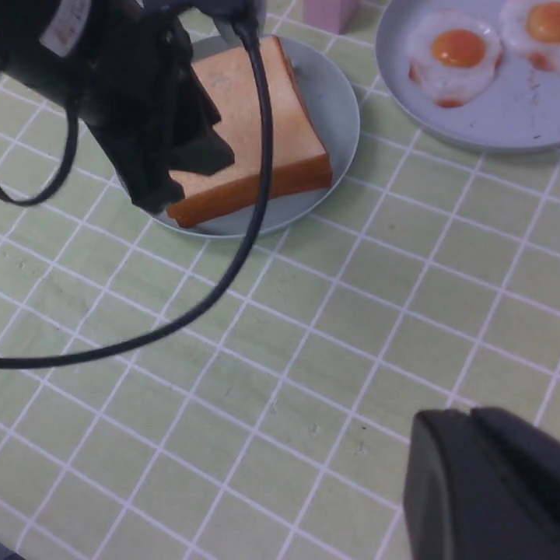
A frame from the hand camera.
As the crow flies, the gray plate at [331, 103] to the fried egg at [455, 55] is 9.7cm.
